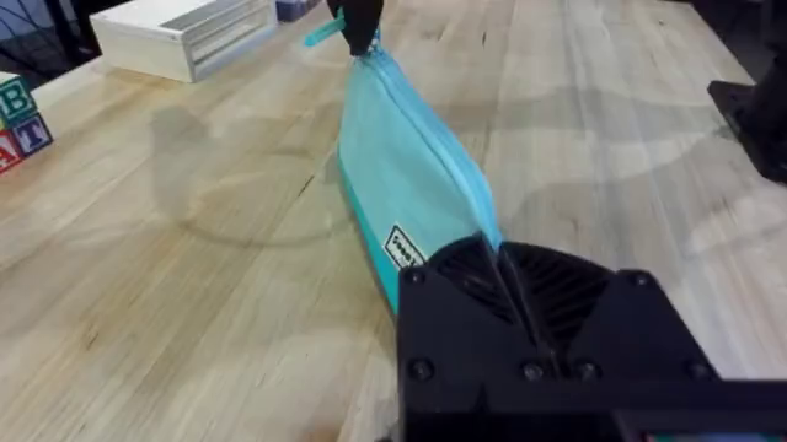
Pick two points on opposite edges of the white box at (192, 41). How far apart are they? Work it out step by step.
Real span ≈ 19.4 cm
Endpoints: (98, 41), (261, 41)
Apparent span = 261 − 98 = 163 px
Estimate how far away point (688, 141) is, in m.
0.504
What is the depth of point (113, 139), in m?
0.415
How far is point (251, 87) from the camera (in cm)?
53.2
